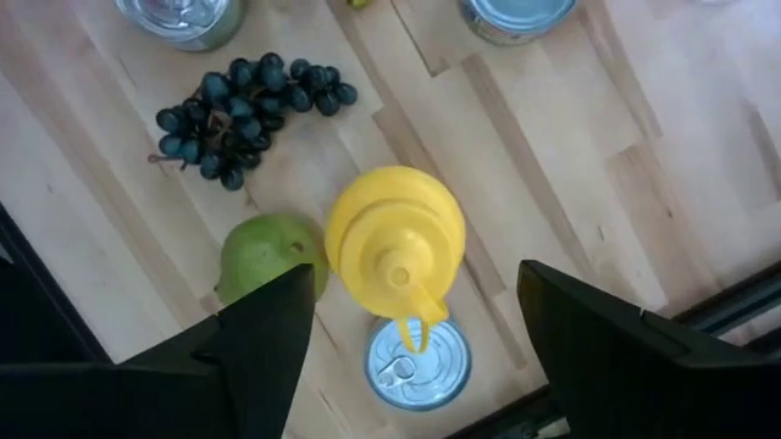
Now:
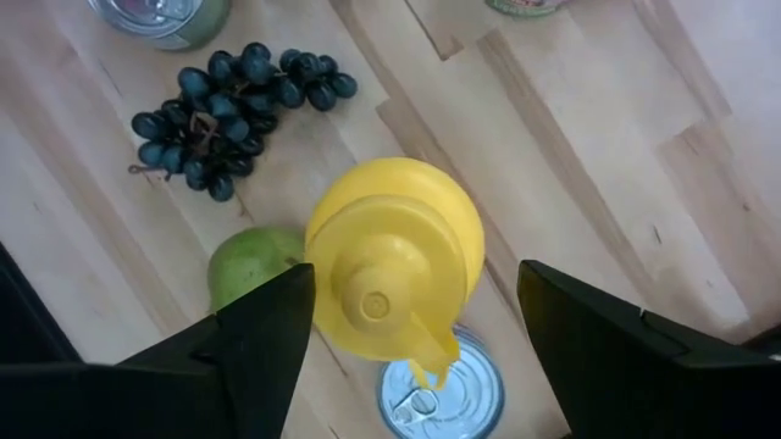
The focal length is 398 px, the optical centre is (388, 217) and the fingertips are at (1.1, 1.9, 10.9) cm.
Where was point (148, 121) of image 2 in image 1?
[171, 116]
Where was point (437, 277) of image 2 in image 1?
[436, 261]
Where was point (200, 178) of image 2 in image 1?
[215, 169]
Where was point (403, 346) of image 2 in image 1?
[412, 306]
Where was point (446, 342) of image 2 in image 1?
[441, 304]
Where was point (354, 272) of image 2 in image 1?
[384, 253]
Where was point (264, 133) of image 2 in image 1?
[271, 131]
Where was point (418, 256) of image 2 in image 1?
[424, 245]
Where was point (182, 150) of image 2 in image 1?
[199, 144]
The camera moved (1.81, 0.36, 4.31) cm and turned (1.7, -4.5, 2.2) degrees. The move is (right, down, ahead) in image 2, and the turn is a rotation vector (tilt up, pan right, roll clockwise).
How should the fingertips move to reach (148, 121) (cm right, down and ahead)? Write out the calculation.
Same point in image 1: (171, 116)
Lens distortion: small
Without the rotation = (171, 116) rotated by (-1.7, 4.5, -2.2) degrees = (208, 140)
Disparity in x = 208 - 148 = 60 px
Pixels from centre = 208 - 388 = -180 px
Depth = (focal length · move right - pixels from centre · move ahead) / disparity = (398 · 1.81 - (-180) · 4.31) / 60 = (720.38 - (-775.8)) / 60 = 1496.18 / 60 = 24.9 cm
Right of the camera ≈ -15.2 cm
Down from the camera ≈ -6.1 cm
Offset = (right, down, depth) - fingertips = (-15.2, -6.1, 24.9) - (1.1, 1.9, 10.9) = (-16.3, -8.0, 14.0) cm
If I closed now, would that point be between the fingertips? no
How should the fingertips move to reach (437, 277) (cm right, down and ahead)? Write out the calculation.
Same point in image 1: (436, 261)
Lens distortion: small
Without the rotation = (436, 261) rotated by (-1.7, 4.5, -2.2) degrees = (470, 271)
Disparity in x = 470 - 437 = 33 px
Pixels from centre = 470 - 388 = 82 px
Depth = (focal length · move right - pixels from centre · move ahead) / disparity = (398 · 1.81 - 82 · 4.31) / 33 = (720.38 - 353.42) / 33 = 366.96 / 33 = 11.1 cm
Right of the camera = (x - centre x) · depth / focal length = (437 - 388) · 11.1 / 398 = 1.4 cm
Down from the camera = (y - centre y) · depth / focal length = (277 - 217) · 11.1 / 398 = 1.7 cm
Offset = (right, down, depth) - fingertips = (1.4, 1.7, 11.1) - (1.1, 1.9, 10.9) = (0.3, -0.2, 0.2) cm
If I closed now, would that point be between the fingertips? yes
